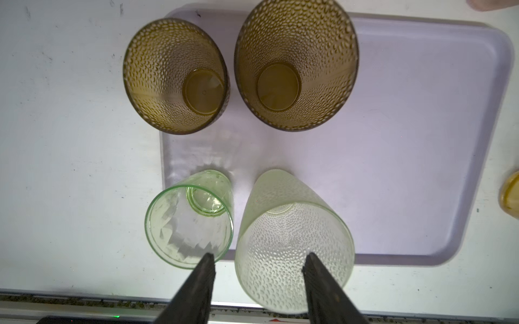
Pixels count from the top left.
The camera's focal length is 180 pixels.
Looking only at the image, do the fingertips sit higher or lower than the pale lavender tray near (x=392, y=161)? lower
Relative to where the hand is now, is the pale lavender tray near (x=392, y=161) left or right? right
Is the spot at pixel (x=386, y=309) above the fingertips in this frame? no
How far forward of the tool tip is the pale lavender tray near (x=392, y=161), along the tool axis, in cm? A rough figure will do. approx. 14 centimeters
